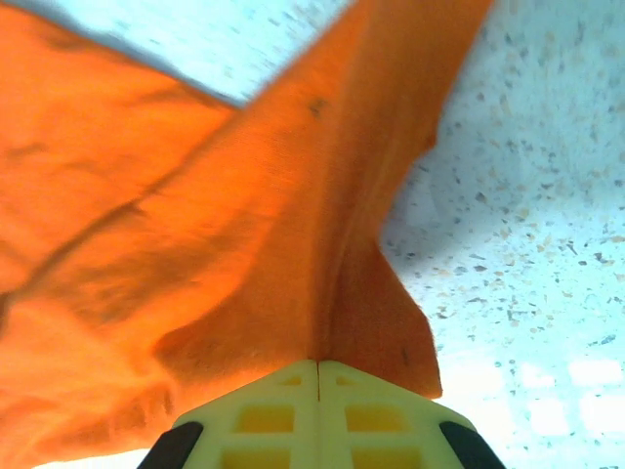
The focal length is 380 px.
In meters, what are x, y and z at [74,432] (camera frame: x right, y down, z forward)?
(-0.139, 0.113, 0.220)

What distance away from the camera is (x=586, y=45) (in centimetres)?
11.0

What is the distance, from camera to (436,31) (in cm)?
11.8

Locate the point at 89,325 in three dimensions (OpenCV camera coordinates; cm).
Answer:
(-9.8, 3.8, 16.5)

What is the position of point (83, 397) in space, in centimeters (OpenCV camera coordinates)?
(-12.4, 8.5, 20.4)

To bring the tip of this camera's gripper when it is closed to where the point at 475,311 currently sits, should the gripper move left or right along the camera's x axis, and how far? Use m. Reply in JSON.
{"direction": "right", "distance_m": 0.056}

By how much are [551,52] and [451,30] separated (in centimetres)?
3.0

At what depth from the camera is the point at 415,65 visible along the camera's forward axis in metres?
0.12

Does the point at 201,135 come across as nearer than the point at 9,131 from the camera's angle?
Yes

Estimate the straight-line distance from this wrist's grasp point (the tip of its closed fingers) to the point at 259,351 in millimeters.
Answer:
60

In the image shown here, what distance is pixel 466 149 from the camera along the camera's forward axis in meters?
0.13

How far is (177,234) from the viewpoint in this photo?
0.16 m

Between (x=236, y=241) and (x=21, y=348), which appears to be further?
(x=21, y=348)

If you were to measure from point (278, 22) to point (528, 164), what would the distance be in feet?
0.33

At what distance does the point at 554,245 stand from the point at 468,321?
0.04 metres

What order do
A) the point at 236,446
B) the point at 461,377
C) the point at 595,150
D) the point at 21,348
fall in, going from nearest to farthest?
1. the point at 236,446
2. the point at 595,150
3. the point at 461,377
4. the point at 21,348

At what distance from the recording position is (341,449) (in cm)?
5.5

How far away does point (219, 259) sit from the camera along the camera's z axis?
0.15 meters

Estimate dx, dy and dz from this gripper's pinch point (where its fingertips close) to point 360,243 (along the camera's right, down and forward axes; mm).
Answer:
(15, -33, 40)

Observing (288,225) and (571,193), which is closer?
(571,193)

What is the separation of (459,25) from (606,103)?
4.9cm

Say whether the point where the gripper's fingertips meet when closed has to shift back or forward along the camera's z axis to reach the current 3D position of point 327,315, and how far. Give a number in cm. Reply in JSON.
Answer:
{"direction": "forward", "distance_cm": 2.8}

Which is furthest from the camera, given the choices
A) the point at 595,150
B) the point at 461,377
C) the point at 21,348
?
the point at 21,348

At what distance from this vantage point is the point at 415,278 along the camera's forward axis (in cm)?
14.1

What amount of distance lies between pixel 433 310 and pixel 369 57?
9.0cm

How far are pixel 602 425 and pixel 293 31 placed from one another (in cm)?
17.4

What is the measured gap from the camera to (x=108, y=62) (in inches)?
6.60
